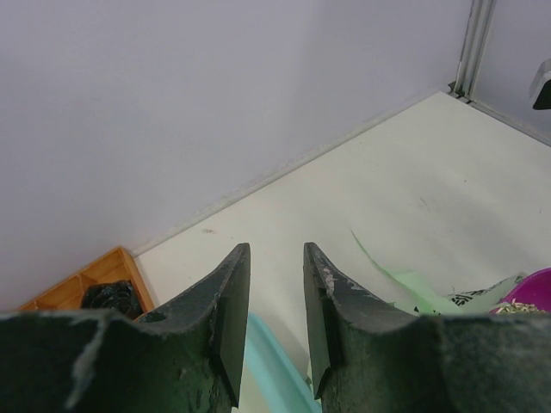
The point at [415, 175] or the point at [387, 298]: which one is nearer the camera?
The point at [387, 298]
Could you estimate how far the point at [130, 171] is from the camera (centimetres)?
56.5 centimeters
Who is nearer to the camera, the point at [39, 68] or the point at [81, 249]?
The point at [39, 68]
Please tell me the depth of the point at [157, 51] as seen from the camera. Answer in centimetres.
47.1 centimeters
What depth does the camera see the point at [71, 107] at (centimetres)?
46.1 centimeters
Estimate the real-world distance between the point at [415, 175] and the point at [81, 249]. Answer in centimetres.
65.4 centimeters
